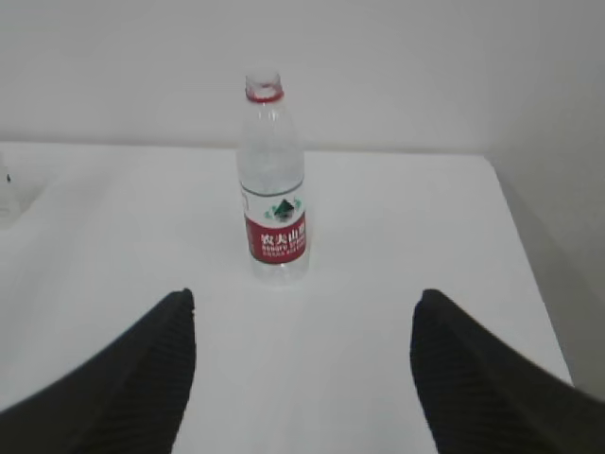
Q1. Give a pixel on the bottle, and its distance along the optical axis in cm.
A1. 272,181, 42.0 centimetres

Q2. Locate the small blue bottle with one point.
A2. I can't find the small blue bottle in this picture.

